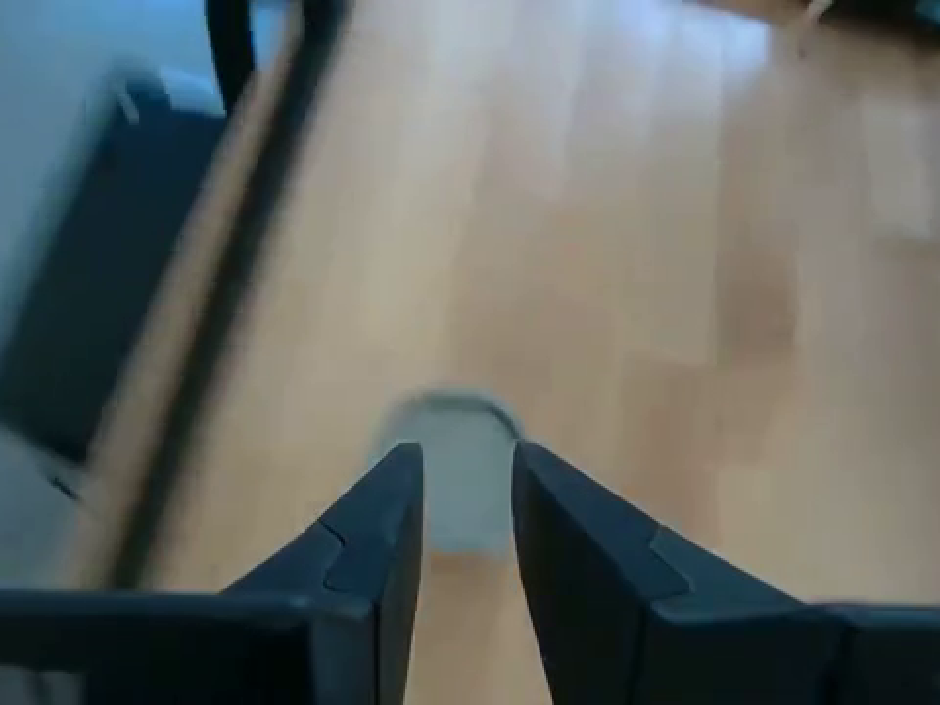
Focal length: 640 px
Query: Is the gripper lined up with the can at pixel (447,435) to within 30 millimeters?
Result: Nope.
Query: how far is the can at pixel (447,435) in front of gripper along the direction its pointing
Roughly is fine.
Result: 0.13 meters.
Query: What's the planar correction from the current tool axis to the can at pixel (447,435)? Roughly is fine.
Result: Right 0.01 meters and down 0.06 meters.
